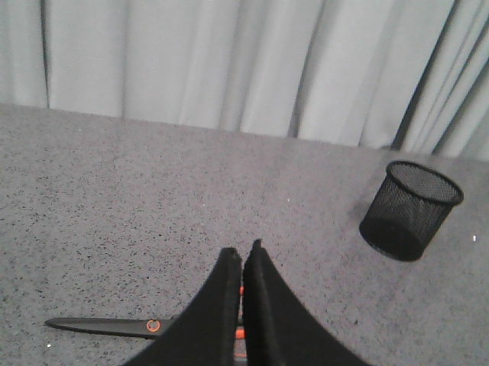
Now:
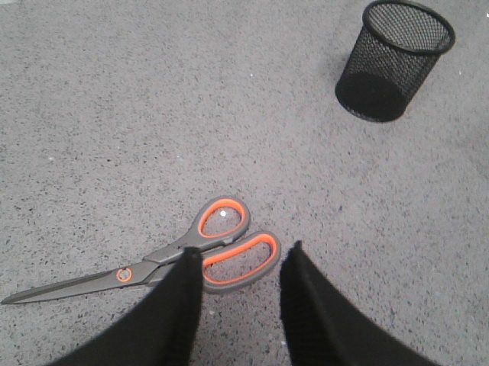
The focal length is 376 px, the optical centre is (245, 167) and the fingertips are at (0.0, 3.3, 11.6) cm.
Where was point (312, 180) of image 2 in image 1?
[331, 292]
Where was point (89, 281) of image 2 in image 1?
[122, 324]
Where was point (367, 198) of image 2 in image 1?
[382, 320]
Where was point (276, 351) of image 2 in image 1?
out of view
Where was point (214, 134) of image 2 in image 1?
[250, 235]
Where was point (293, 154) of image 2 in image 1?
[317, 267]
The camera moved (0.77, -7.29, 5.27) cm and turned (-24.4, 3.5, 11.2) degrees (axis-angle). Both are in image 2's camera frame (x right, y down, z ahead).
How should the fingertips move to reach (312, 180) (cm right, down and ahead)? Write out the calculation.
In image 1: (331, 292)
Lens distortion: small
Without the rotation = (331, 292) rotated by (24.4, -3.5, -11.2) degrees = (310, 112)
Parallax in y = 112 − 180 = -68 px
Pixels from centre = 112 − 167 = -55 px
Depth = (focal length × move down − pixels from centre × move ahead) / parallax = (376 × (-7.29) − (-55) × 5.27) / (-68) = (-2741.04 − (-289.85)) / (-68) = -2451.19 / (-68) = 36.0 cm
Right of the camera = (x − centre x) × depth / focal length = (312 − 245) × 36.0 / 376 = 6.4 cm
Down from the camera = (y − centre y) × depth / focal length = (180 − 167) × 36.0 / 376 = 1.2 cm
From the fingertips = (right, down, depth) − fingertips = (6.4, 1.2, 36.0) − (0.0, 3.3, 11.6) = (6.4, -2.1, 24.4) cm
Is that point where the fingertips would close? no
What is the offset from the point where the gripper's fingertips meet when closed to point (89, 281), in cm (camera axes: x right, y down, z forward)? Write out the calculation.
In image 1: (122, 324)
Lens distortion: small
Without the rotation = (122, 324) rotated by (24.4, -3.5, -11.2) degrees = (124, 179)
Parallax in y = 179 − 281 = -102 px
Pixels from centre = 179 − 167 = 12 px
Depth = (focal length × move down − pixels from centre × move ahead) / parallax = (376 × (-7.29) − 12 × 5.27) / (-102) = (-2741.04 − 63.24) / (-102) = -2804.28 / (-102) = 27.5 cm
Right of the camera ≈ -11.2 cm
Down from the camera ≈ 8.3 cm
From the fingertips = (right, down, depth) − fingertips = (-11.2, 8.3, 27.5) − (0.0, 3.3, 11.6) = (-11.2, 5.0, 15.9) cm
Is that point where the fingertips would close? no
